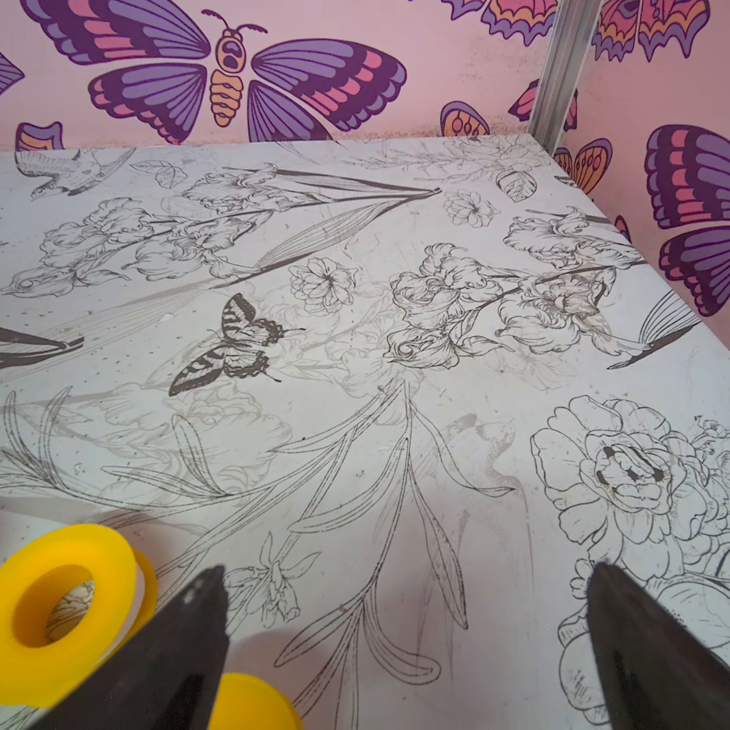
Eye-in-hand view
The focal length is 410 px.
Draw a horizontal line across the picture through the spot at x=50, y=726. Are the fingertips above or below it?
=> Above.
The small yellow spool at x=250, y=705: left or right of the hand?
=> Left.
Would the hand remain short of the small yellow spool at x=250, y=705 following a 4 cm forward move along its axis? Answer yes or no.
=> No.
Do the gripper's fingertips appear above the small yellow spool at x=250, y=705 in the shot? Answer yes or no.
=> Yes.
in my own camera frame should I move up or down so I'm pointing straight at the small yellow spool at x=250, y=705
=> Down.
